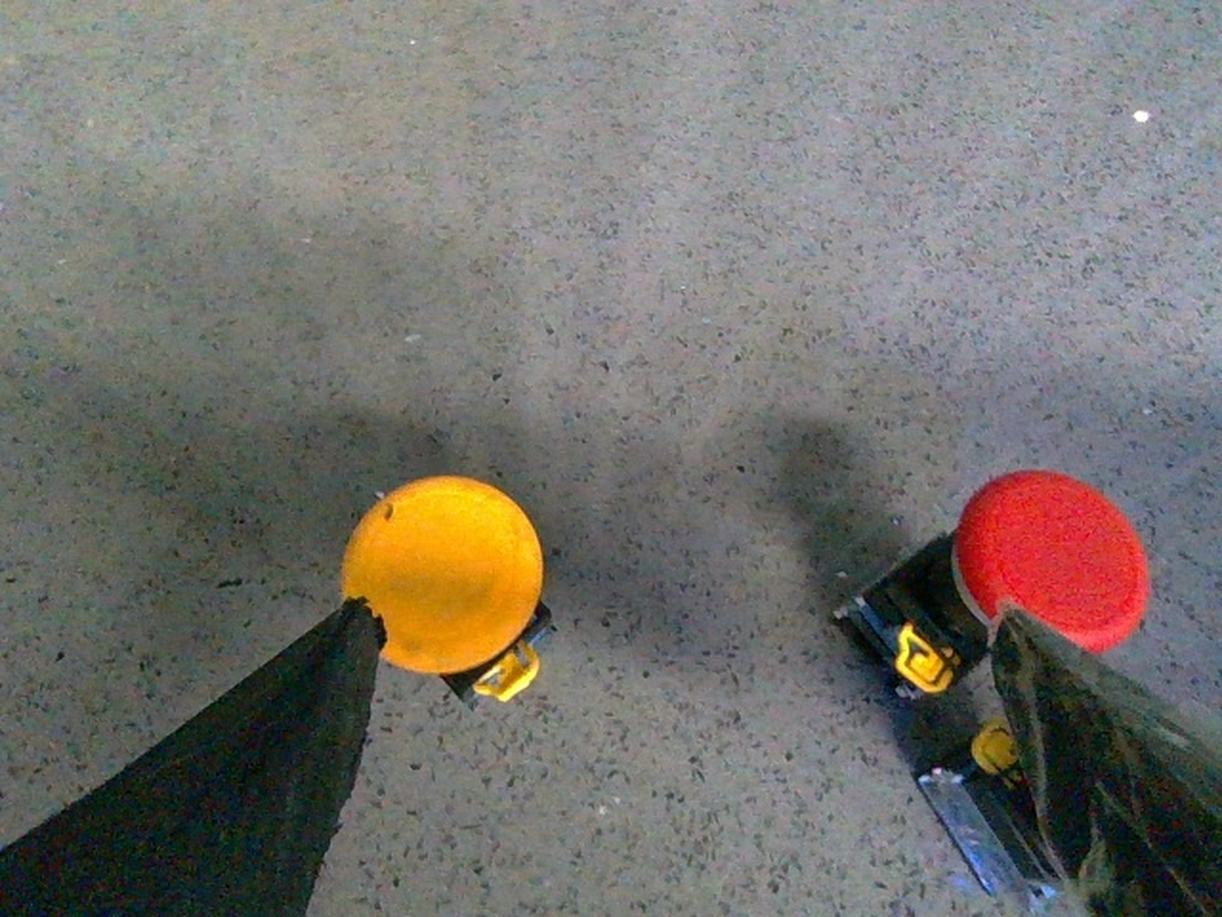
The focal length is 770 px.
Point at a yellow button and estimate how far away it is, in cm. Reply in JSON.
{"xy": [443, 575], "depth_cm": 13.6}
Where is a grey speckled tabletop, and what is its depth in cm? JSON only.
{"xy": [631, 230], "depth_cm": 27.1}
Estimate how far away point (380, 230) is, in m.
0.267
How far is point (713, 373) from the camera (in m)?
0.247
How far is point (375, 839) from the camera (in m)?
0.185
